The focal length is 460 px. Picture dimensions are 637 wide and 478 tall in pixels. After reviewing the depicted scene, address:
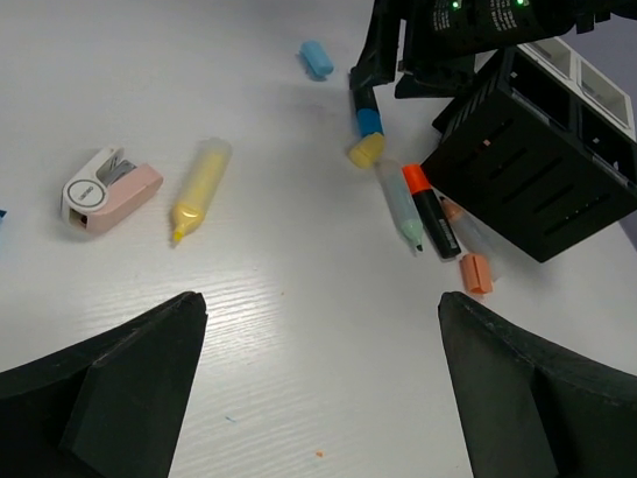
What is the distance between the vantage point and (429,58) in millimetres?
376

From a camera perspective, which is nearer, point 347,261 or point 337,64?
point 347,261

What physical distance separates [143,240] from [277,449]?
168mm

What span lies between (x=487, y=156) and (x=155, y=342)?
1.351 feet

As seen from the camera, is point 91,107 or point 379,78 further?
point 379,78

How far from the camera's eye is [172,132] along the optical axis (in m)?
0.38

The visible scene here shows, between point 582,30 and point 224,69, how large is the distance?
0.31 metres

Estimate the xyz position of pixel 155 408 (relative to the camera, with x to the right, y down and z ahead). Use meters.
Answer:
(-0.040, 0.041, 0.111)

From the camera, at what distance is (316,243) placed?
38.9 centimetres

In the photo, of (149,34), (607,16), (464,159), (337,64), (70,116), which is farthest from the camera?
(337,64)

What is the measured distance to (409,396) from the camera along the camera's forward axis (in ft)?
1.16

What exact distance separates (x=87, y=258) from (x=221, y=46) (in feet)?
0.88

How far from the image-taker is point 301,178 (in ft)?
1.37

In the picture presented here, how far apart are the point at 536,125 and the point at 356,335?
0.25m

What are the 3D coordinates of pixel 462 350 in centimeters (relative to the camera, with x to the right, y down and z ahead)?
(3.9, 3.0, 12.1)

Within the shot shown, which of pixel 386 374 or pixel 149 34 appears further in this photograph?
pixel 149 34

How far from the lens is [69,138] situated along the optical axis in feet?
1.11

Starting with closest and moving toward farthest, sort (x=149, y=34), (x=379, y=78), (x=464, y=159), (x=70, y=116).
(x=70, y=116), (x=379, y=78), (x=149, y=34), (x=464, y=159)

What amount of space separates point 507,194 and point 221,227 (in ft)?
0.98

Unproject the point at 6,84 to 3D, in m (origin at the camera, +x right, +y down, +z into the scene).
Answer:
(-0.224, -0.111, 0.337)

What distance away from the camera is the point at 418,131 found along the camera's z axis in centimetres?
54.3

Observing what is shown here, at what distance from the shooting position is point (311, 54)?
0.50 m

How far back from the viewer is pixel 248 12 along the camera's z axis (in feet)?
1.68
